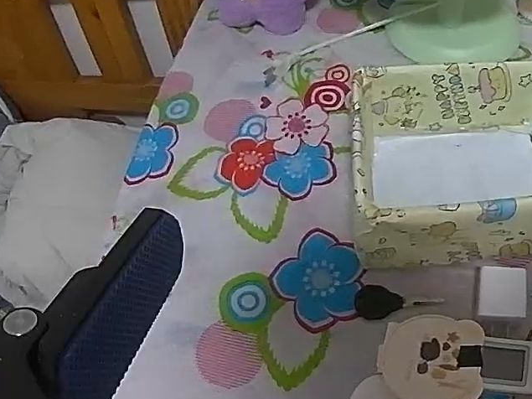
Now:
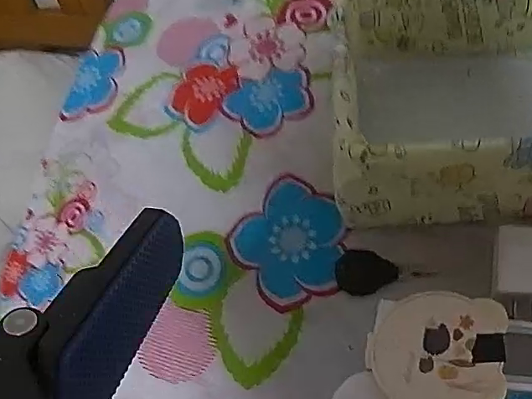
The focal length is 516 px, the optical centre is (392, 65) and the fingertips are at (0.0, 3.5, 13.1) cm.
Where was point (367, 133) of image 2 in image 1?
[377, 199]
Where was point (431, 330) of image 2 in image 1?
[426, 342]
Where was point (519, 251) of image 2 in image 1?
[496, 285]
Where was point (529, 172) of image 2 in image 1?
[498, 226]
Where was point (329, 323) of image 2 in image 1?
[350, 340]
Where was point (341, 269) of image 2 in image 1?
[359, 300]
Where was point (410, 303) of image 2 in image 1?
[410, 323]
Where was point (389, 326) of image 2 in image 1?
[395, 340]
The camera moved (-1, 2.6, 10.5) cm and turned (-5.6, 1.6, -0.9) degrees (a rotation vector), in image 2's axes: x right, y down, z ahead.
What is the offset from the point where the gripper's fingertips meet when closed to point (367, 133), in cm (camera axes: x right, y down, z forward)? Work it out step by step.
Match in image 1: (377, 199)
Lens distortion: too large to triangulate
Estimated depth ≈ 37.5 cm
Right of the camera = (x − centre x) × depth / focal length = (367 − 392) × 37.5 / 516 = -1.8 cm
Down from the camera = (y − centre y) × depth / focal length = (133 − 65) × 37.5 / 516 = 4.9 cm
From the fingertips = (right, down, depth) − fingertips = (-1.8, 4.9, 37.5) − (0.0, 3.5, 13.1) = (-1.8, 1.4, 24.4) cm
Between the fingers? no
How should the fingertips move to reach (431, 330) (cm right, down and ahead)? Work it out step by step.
Match in image 1: (426, 342)
Lens distortion: too large to triangulate
Estimated depth ≈ 26.4 cm
Right of the camera ≈ 2.2 cm
Down from the camera ≈ 14.9 cm
From the fingertips = (right, down, depth) − fingertips = (2.2, 14.9, 26.4) − (0.0, 3.5, 13.1) = (2.2, 11.4, 13.3) cm
Between the fingers? no
